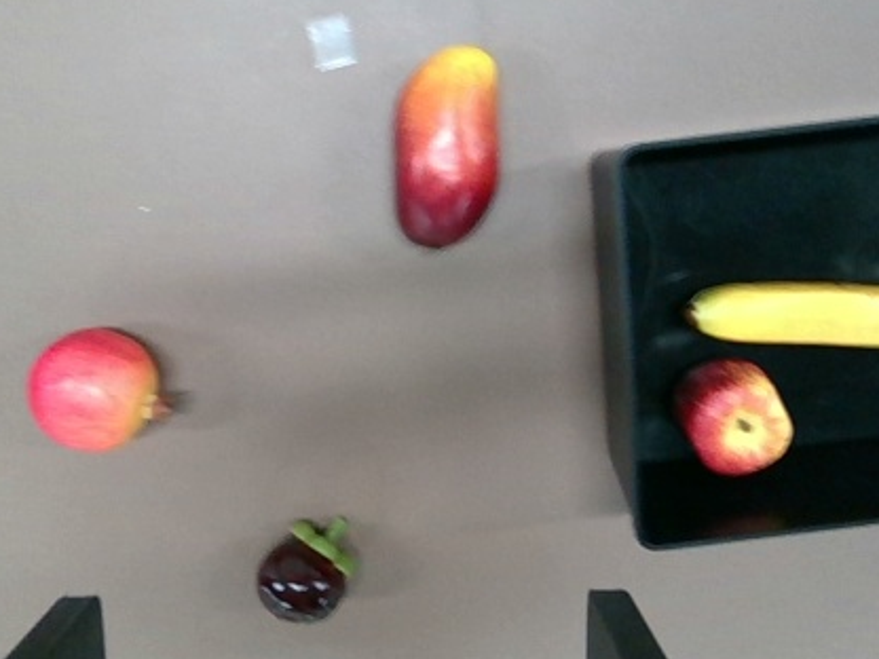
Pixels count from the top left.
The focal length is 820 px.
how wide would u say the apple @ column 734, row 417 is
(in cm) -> 6.3
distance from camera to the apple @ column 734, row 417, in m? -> 0.509
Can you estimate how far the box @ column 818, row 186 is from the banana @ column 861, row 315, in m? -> 0.089
